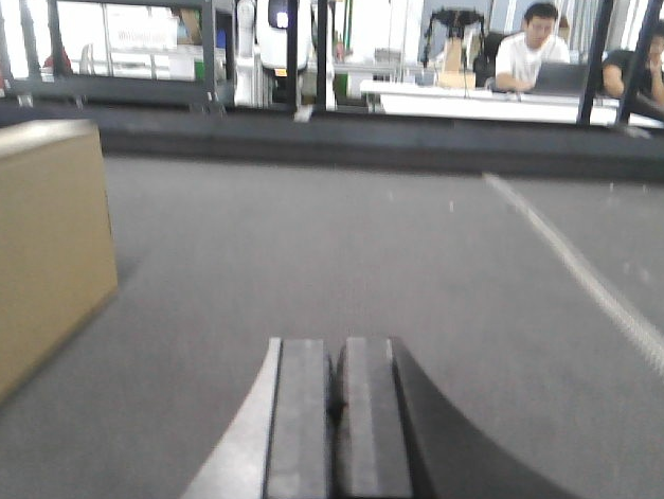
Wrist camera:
### Which of the spot at pixel (193, 413) and the spot at pixel (268, 162) is at the greater distance from the camera?
the spot at pixel (268, 162)

### closer one? the cardboard box @ (43, 237) / the spot at pixel (559, 283)
the cardboard box @ (43, 237)

### distance camera the spot at pixel (550, 172)
Report lengths in inches. Don't use digits.
thirty-eight inches

